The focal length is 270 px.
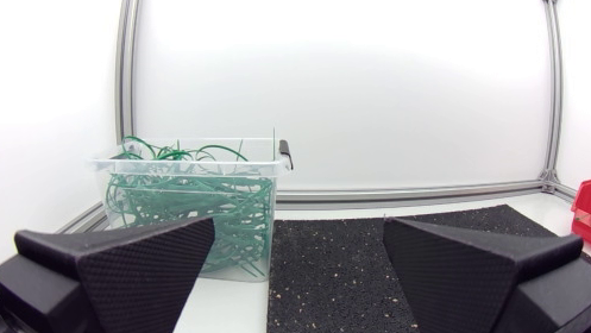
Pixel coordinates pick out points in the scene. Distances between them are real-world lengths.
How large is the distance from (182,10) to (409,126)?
2.059 feet

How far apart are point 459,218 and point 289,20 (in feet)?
1.922

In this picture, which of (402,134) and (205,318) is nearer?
(205,318)

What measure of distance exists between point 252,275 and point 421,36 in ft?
2.106

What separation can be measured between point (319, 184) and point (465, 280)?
0.593 metres

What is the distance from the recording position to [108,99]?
50.2 centimetres

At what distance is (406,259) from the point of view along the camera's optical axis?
8.9cm

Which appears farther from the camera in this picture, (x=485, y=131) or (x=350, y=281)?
(x=485, y=131)

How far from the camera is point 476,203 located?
61.5 centimetres

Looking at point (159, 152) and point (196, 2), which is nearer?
point (159, 152)

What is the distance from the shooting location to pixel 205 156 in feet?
1.434

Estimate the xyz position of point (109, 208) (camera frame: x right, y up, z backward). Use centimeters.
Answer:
(-26.0, -6.2, -31.1)

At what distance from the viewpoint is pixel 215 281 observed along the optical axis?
34.4cm

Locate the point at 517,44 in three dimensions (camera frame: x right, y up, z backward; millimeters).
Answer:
(708, 376, -571)

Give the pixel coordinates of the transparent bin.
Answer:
(196,196)

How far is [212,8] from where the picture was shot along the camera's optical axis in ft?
1.742

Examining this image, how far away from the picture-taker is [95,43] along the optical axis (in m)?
0.414

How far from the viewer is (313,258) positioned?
1.286ft
